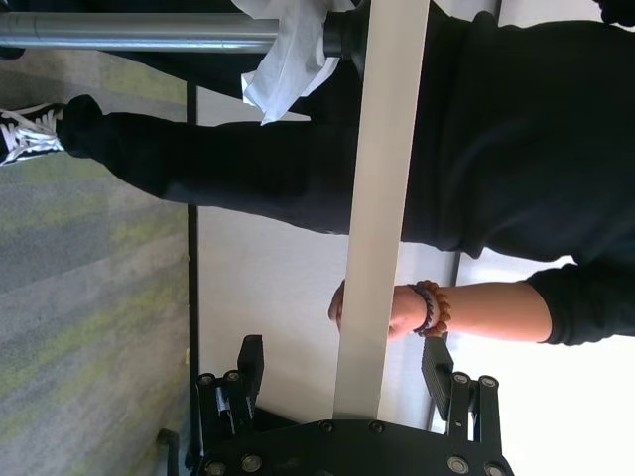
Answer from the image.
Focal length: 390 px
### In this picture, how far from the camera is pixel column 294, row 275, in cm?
144.9 cm

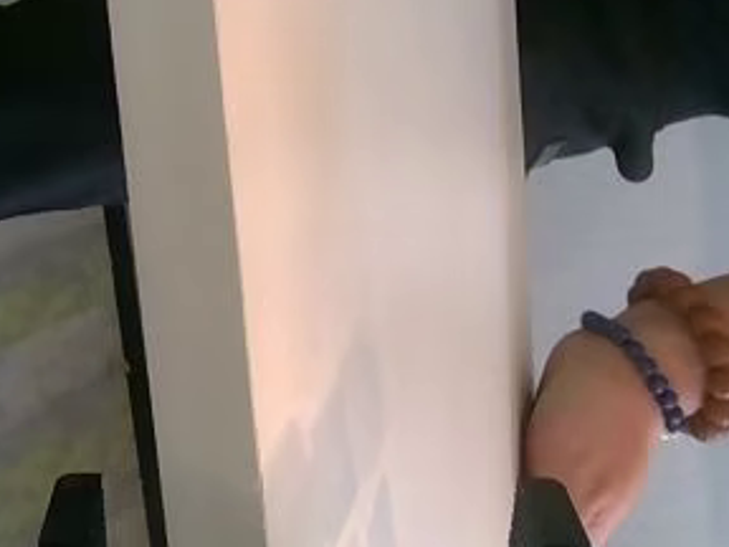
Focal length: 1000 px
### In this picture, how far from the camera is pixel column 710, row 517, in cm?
138.4 cm

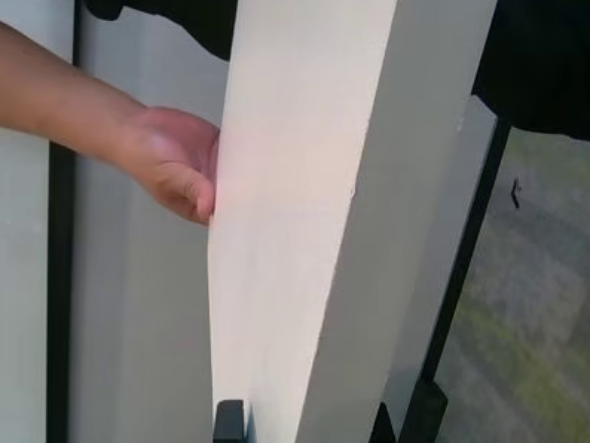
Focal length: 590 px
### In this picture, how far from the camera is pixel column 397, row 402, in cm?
169.2 cm

